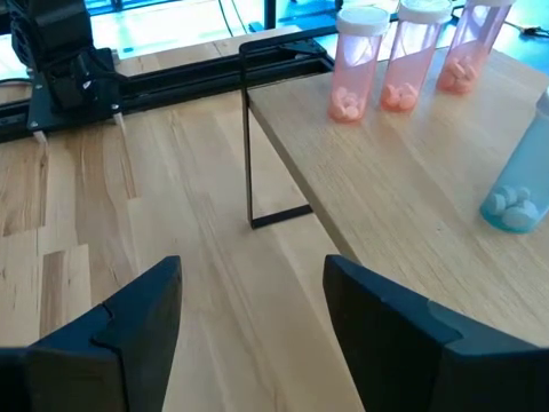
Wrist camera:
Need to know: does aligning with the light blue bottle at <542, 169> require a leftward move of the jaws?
Nope.

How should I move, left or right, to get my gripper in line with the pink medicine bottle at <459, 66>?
Right.

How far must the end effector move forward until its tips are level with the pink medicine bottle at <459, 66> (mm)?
158 millimeters.

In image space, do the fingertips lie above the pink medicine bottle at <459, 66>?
Nope.

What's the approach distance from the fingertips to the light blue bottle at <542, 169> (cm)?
4.5 centimeters.

